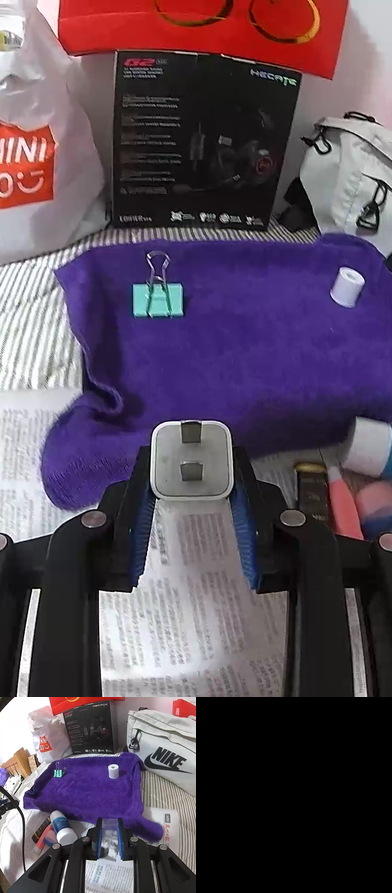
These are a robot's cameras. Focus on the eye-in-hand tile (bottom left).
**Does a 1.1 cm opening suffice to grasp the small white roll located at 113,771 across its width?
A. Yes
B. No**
B. No

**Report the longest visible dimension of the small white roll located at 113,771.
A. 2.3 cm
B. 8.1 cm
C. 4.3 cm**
C. 4.3 cm

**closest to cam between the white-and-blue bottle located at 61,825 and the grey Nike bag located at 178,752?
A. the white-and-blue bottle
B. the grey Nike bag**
A. the white-and-blue bottle

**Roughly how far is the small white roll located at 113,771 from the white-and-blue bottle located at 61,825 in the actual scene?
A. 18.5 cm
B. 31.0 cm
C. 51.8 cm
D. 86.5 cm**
A. 18.5 cm

